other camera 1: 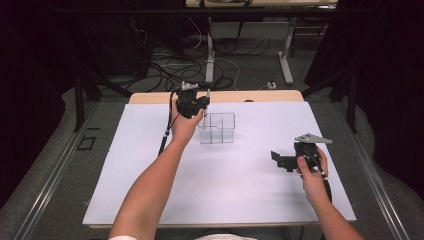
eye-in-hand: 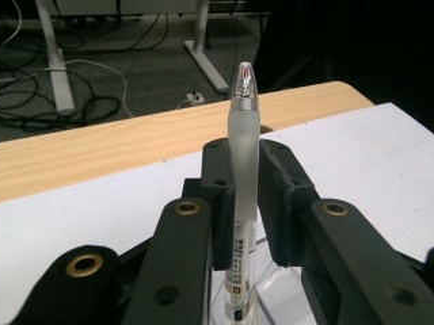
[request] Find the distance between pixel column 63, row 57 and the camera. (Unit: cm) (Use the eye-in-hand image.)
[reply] about 147.4 cm
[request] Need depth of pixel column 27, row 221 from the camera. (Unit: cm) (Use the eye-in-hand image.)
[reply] about 24.8 cm
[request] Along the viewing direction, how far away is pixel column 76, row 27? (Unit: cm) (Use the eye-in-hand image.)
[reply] about 174.9 cm
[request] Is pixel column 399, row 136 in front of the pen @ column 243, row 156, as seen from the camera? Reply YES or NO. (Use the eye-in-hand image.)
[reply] NO
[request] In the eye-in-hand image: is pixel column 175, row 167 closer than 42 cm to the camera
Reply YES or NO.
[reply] YES
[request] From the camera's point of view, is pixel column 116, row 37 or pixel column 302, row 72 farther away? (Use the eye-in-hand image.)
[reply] pixel column 116, row 37
